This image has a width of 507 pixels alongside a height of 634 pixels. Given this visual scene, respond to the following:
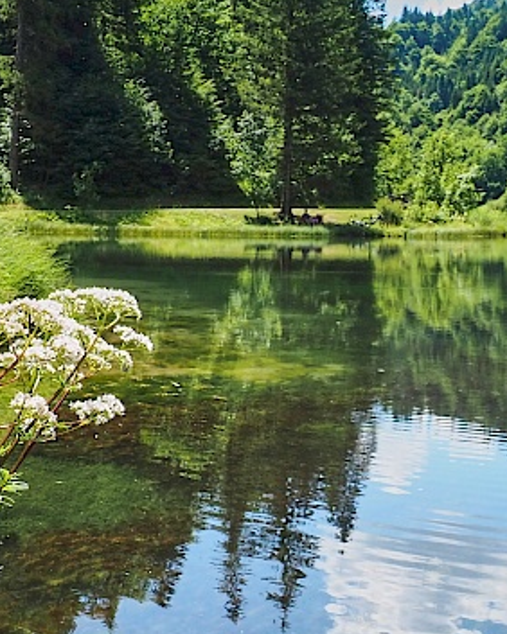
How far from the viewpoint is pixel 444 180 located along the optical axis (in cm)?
5724

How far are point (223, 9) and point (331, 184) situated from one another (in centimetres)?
1414

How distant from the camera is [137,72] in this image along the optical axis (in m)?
51.8

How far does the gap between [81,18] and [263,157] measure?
1090cm

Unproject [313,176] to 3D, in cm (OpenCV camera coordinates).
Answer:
(275, -646, 4888)

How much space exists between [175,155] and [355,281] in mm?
28926

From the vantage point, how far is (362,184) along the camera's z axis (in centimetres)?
5674

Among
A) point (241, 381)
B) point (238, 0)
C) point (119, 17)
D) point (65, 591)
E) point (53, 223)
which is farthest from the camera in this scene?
point (238, 0)

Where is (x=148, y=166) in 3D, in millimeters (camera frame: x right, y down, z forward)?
(-4969, -7086, 49172)

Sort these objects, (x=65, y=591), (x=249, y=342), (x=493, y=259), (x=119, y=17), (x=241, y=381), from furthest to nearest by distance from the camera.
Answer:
1. (x=119, y=17)
2. (x=493, y=259)
3. (x=249, y=342)
4. (x=241, y=381)
5. (x=65, y=591)

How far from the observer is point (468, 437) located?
925 centimetres

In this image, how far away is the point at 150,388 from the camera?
1067cm

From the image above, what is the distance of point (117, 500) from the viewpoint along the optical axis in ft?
22.6

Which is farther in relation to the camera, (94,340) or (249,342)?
(249,342)

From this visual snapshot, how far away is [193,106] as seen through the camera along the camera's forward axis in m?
52.6

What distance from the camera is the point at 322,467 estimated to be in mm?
7989

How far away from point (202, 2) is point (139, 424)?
52522 millimetres

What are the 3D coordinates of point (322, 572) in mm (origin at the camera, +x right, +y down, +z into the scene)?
(388, 1434, 5821)

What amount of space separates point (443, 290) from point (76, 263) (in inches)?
335

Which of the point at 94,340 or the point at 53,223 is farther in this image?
the point at 53,223

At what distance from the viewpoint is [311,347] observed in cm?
1392

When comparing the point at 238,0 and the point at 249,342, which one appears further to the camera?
the point at 238,0

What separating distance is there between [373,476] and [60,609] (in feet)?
11.1
